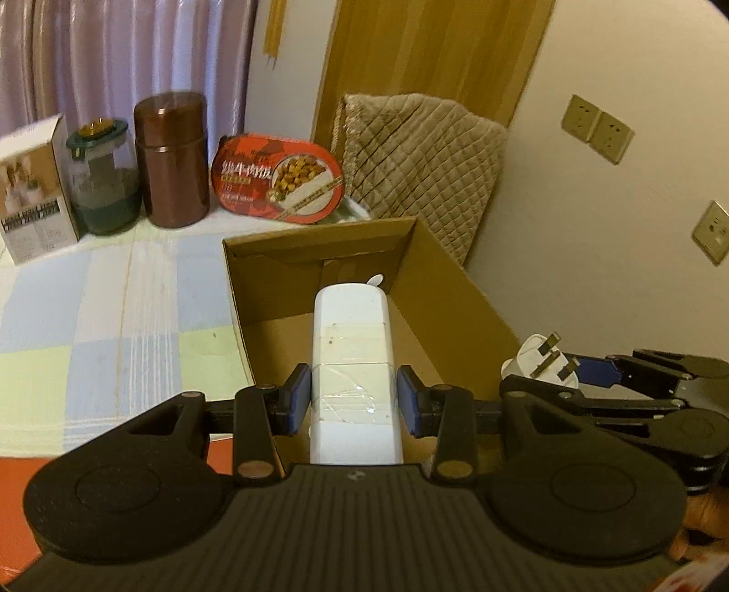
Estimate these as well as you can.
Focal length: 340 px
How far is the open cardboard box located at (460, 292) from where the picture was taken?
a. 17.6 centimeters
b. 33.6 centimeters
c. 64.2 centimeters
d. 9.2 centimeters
b
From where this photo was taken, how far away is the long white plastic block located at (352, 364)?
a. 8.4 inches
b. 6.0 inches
b
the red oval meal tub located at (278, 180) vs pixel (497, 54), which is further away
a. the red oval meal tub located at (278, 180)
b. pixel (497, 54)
b
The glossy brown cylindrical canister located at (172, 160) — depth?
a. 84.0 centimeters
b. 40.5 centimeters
b
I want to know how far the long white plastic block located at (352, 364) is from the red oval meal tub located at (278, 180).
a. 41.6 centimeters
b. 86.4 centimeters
a
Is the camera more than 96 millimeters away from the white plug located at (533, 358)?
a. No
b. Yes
b
